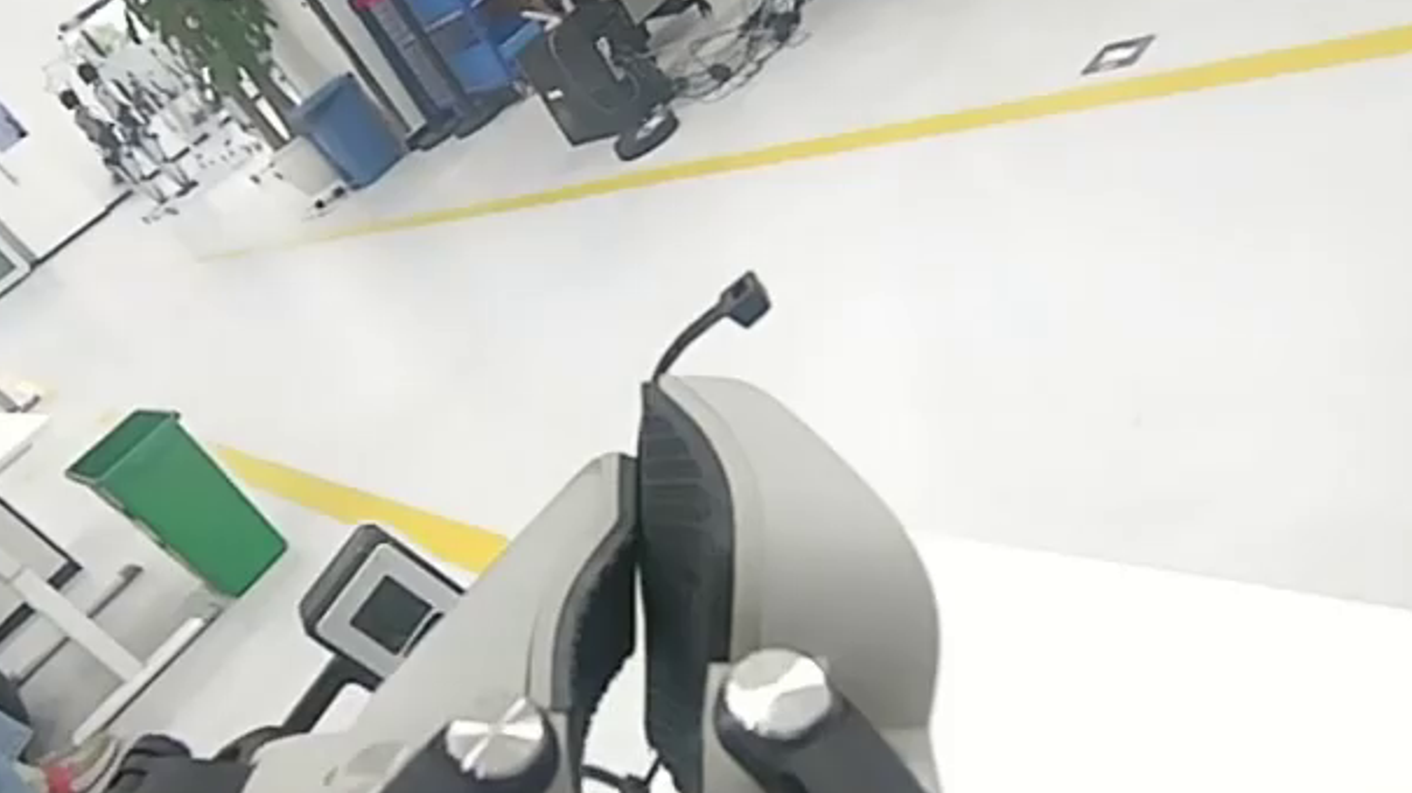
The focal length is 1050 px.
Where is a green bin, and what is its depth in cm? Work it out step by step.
Pixel: (143, 469)
Opposite edges: (110, 432), (251, 584)
Apparent size = √((251 − 110)² + (584 − 432)²) = 207 px
Actual size ≈ 49.3 cm
Distance = focal length × actual size ÷ apparent size = 1050 × 49.3 ÷ 207 = 250.1 cm
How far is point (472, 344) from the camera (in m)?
3.105
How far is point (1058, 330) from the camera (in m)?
1.723
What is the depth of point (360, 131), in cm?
546.6
